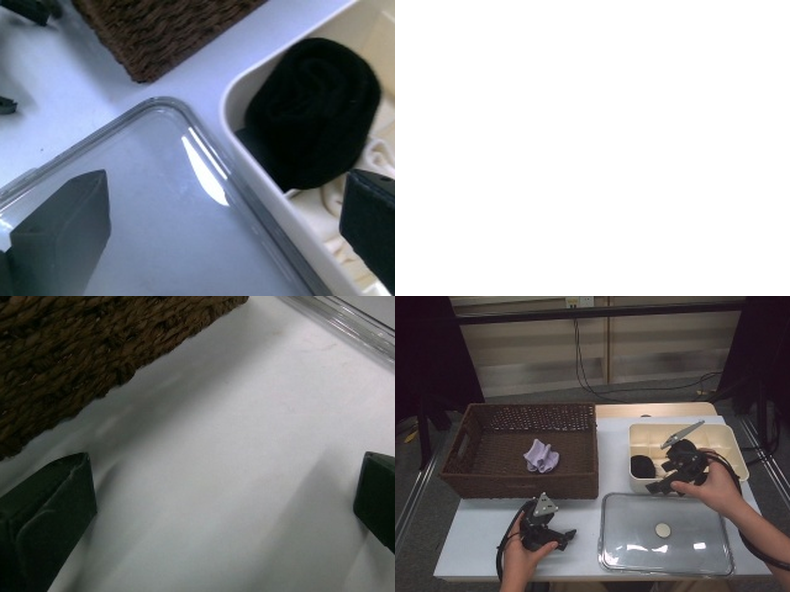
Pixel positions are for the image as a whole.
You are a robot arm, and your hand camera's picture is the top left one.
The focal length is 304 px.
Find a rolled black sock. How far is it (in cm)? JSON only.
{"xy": [313, 110], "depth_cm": 14.8}
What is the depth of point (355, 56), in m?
0.153
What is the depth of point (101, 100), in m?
0.255
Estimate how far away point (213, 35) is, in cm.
25.0
